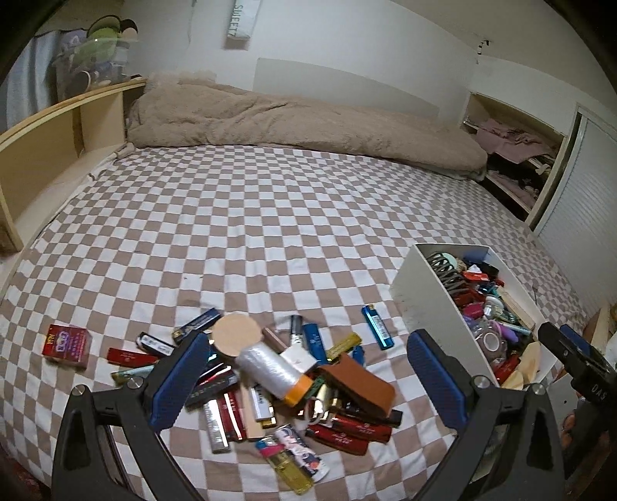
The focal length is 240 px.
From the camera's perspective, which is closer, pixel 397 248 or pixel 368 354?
pixel 368 354

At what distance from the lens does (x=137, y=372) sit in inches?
8.48

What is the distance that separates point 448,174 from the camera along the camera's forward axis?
3.499 ft

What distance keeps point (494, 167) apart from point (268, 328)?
5.427 feet

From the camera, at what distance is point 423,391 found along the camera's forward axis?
28.3 cm

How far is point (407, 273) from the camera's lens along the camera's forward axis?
382mm

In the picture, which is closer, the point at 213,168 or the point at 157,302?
the point at 157,302

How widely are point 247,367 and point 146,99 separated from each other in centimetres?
110.5

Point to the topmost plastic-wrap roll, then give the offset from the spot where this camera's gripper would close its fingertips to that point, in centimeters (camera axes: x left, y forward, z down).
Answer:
(272, 367), offset (3.7, 11.1, 7.8)

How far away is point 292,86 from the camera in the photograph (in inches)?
38.12

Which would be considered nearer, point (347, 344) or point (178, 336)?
point (178, 336)

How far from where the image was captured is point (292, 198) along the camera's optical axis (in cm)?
61.5

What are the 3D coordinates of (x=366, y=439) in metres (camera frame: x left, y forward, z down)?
(-0.074, 0.226, 0.215)

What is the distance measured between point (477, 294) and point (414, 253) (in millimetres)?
152

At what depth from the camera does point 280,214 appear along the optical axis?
0.555 metres

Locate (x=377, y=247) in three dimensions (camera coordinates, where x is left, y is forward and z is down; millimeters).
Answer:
(-163, 524, -39)

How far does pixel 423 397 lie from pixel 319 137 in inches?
38.74

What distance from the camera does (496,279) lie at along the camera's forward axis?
15.65 inches
